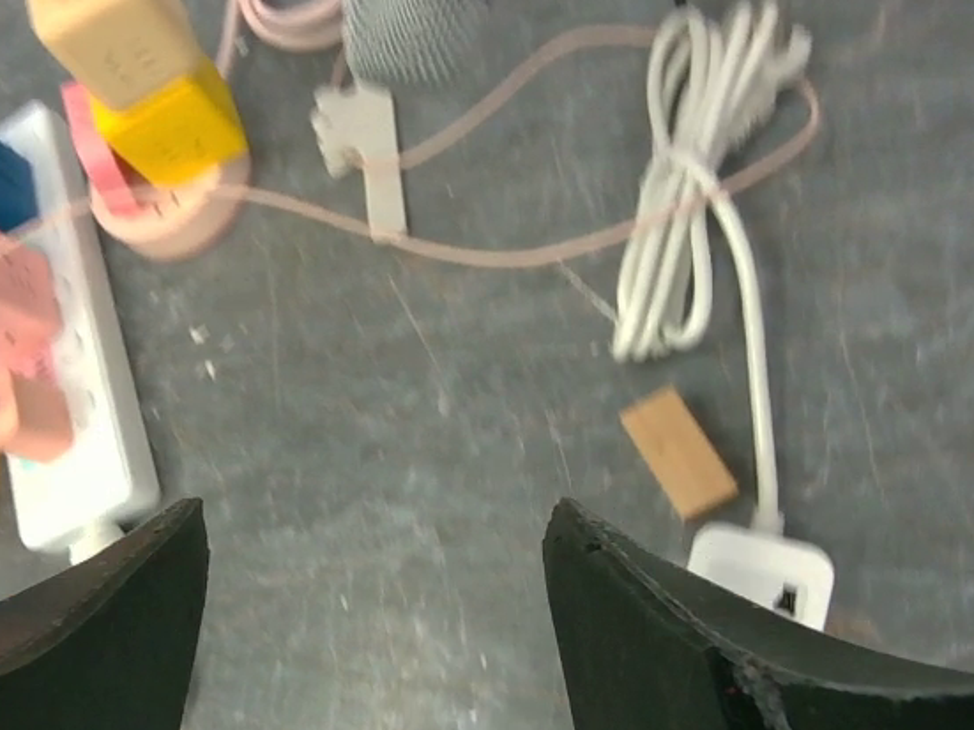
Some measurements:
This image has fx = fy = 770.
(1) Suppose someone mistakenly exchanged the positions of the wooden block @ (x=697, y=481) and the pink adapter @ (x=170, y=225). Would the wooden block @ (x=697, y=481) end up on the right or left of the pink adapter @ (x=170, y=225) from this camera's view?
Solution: left
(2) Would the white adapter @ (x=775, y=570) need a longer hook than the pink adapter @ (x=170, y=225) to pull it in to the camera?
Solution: no
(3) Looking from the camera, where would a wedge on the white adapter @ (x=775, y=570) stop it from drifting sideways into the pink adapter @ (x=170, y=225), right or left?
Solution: left
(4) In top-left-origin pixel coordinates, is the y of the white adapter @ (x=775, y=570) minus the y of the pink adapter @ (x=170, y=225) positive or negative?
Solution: positive
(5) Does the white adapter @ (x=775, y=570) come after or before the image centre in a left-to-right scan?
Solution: after
